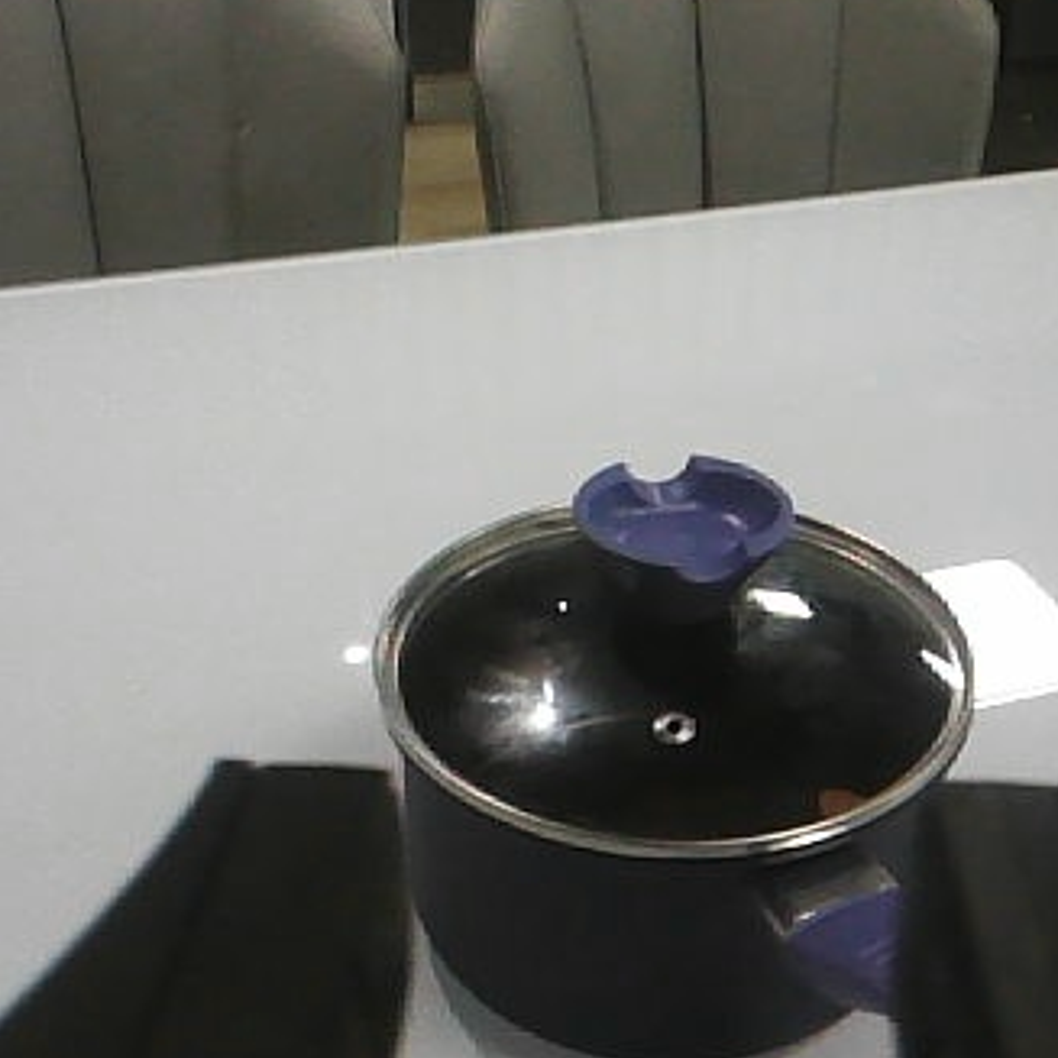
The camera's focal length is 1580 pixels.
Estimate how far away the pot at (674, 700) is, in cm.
43.4
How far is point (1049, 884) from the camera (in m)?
0.105
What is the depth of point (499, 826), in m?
0.403
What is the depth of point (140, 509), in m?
0.685
